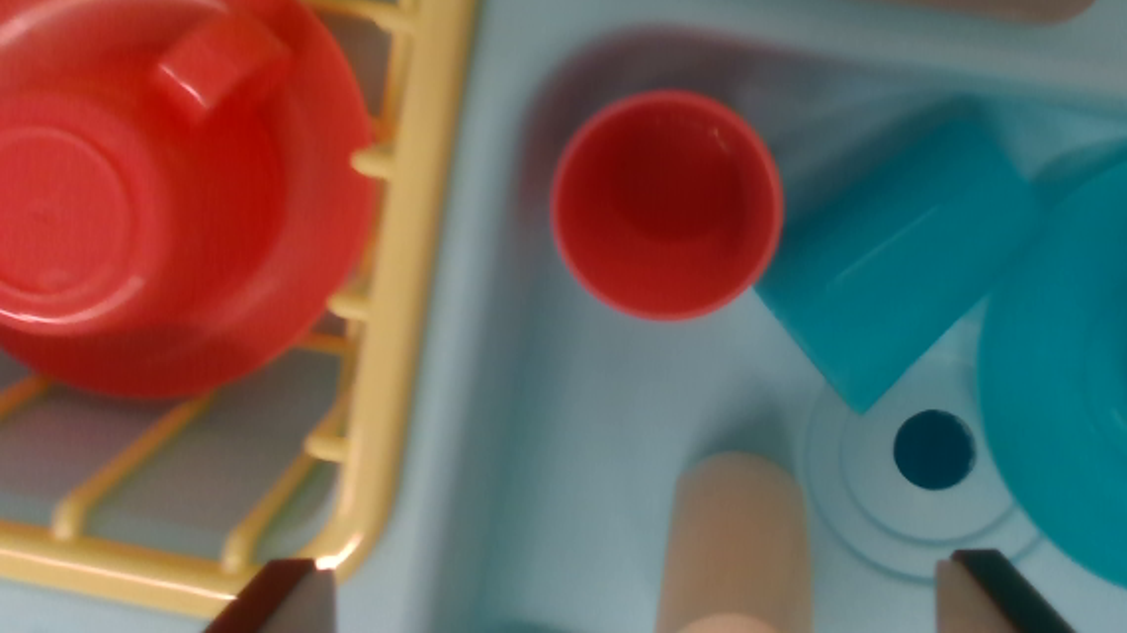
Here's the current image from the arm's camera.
**Which of the image's two halves, left or right, should you print if you want the part of the red plate at pixel <297, 258> out of the print?**
Right.

**Suppose a toy car drives from the drain straight to the photo's left side. Does it have to cross the middle of the photo?**
Yes.

**From one position equally far from both, which of the drain or the teal box-shaped bottle at pixel <894, 254> would still fit entirely in the frame at a tighter zoom?**
The drain.

**Would pulling the upright red cup at pixel <667, 204> toward the teal box-shaped bottle at pixel <894, 254> mean dragging it to the left in the image?**
No.

**To set a cup at the far left of the pair in the image, next to which object should it go, the upturned red cup at pixel <87, 208> or the drain?**
The upturned red cup.

